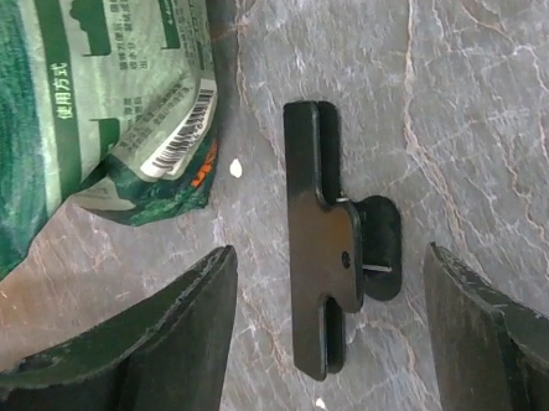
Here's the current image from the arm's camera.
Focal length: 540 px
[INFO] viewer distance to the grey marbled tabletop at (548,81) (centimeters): 14.3
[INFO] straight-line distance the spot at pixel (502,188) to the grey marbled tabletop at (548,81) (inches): 1.3
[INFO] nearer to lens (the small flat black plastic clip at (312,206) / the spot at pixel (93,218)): small flat black plastic clip at (312,206)
